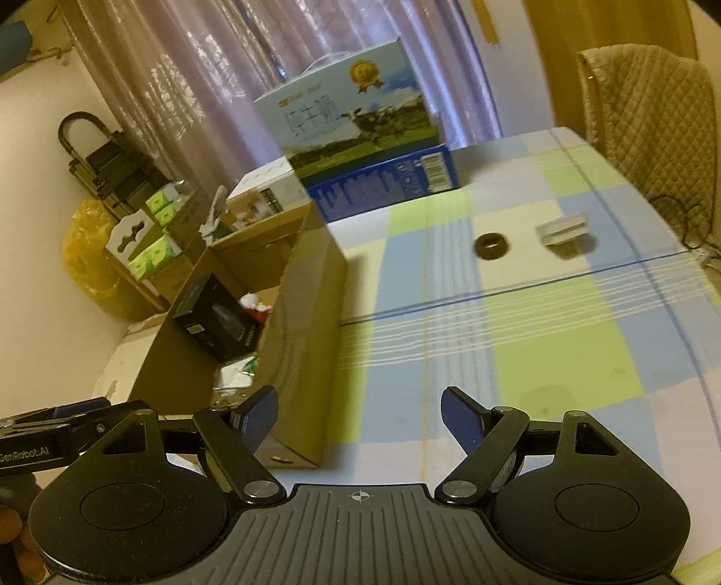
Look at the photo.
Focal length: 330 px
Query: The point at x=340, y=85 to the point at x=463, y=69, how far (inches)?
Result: The distance is about 42 in.
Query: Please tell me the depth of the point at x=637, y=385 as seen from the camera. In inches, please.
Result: I'd estimate 9 in.
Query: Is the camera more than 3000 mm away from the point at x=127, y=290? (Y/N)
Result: N.
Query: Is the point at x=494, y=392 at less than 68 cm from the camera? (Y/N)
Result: Y.
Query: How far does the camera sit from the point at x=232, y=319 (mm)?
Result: Roughly 471 mm.
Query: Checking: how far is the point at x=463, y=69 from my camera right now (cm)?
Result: The camera is 112 cm from the point at x=463, y=69.
